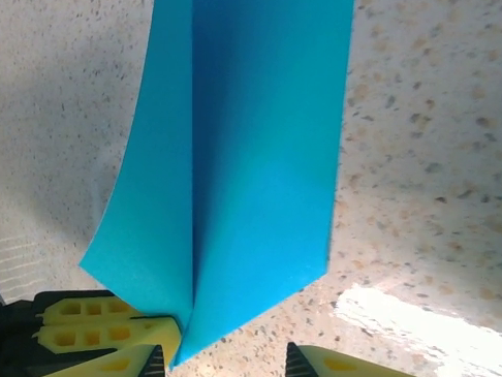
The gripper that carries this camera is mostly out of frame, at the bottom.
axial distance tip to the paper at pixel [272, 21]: 76 millimeters.
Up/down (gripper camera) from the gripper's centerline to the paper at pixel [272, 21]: Up.
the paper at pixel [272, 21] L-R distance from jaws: Right 15 millimeters.
